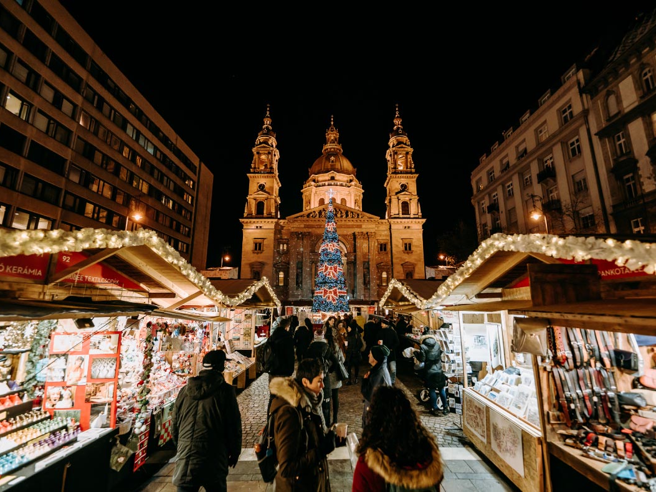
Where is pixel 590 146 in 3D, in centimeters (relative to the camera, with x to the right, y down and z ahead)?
(1729, -657, 1957)

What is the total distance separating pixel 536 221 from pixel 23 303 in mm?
27772

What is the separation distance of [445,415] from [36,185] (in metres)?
26.4

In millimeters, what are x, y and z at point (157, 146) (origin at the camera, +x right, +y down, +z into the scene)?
(-18071, -10600, 32704)

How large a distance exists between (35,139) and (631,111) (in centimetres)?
3574

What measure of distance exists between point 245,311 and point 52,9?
25172 mm

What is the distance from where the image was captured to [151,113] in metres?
31.7

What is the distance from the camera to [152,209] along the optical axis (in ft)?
105

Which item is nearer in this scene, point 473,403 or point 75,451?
point 75,451

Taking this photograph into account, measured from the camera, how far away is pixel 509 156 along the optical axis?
27.5m

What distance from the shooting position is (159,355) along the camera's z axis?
6471 mm

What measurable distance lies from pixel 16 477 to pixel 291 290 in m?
34.9

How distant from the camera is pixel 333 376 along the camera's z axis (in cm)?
813

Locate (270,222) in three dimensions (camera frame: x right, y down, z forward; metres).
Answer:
(-7.56, -3.14, 40.07)

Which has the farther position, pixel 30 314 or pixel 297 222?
pixel 297 222

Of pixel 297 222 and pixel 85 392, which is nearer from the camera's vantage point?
pixel 85 392

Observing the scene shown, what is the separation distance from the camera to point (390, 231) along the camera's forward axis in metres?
40.6

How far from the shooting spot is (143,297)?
21.6ft

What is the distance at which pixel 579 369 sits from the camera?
4.03 metres

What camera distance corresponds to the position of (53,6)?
20498 millimetres

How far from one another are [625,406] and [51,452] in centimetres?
726

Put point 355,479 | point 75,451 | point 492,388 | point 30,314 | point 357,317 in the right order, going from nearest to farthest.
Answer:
point 355,479
point 30,314
point 75,451
point 492,388
point 357,317

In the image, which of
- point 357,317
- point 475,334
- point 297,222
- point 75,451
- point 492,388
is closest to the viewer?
point 75,451
